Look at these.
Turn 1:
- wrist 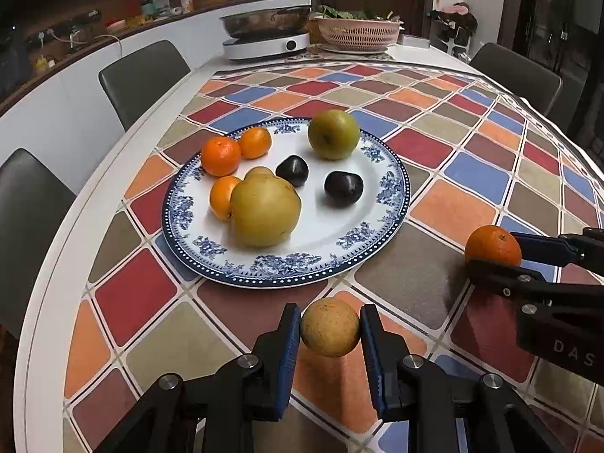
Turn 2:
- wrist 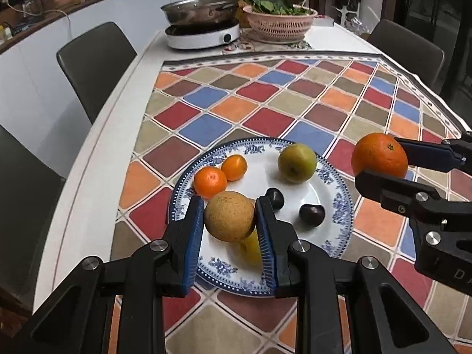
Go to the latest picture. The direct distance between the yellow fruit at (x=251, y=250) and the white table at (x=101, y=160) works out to 289 mm.
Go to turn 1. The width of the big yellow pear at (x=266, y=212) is 47 mm.
